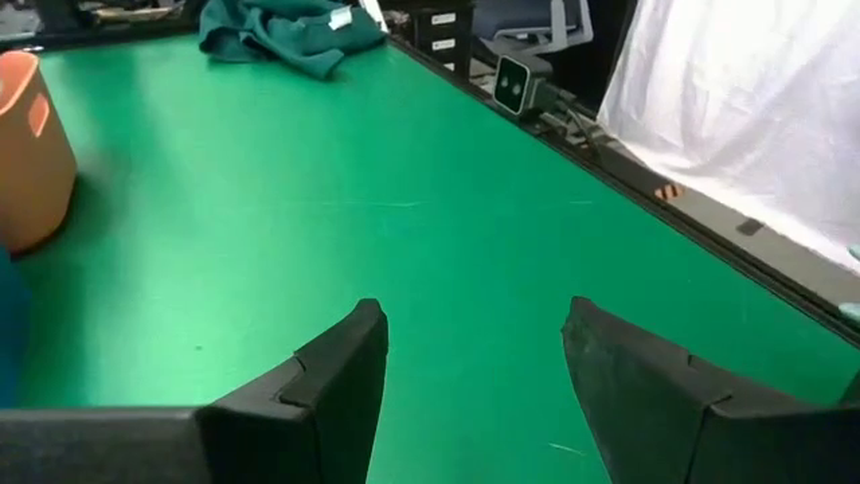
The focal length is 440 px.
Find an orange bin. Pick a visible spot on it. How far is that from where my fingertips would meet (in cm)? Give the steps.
Where the fingertips would meet: at (474, 321), depth ≈ 11.0 cm
Orange bin: at (36, 156), depth ≈ 25.7 cm
Forward = object depth - fingertip depth = 25.7 - 11.0 = 14.7 cm
Right of the fingertips ≈ -24.7 cm
Down from the fingertips ≈ -7.2 cm
Total distance = √(forward² + right² + down²) = √(14.7² + (-24.7)² + (-7.2)²) = 29.6 cm
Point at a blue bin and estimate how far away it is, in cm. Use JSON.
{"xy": [14, 293], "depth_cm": 22.4}
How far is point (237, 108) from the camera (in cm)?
42.7
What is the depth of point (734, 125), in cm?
205.1
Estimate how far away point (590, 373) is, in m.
0.091
